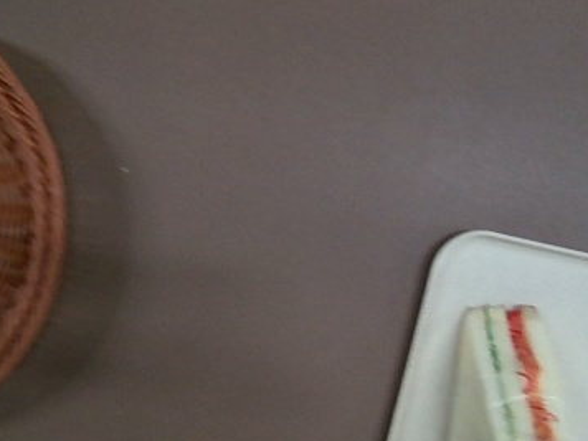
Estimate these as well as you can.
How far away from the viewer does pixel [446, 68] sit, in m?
0.455m
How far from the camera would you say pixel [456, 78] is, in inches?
17.9in
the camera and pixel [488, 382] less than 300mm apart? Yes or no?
no
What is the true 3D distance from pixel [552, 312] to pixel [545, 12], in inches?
8.2in
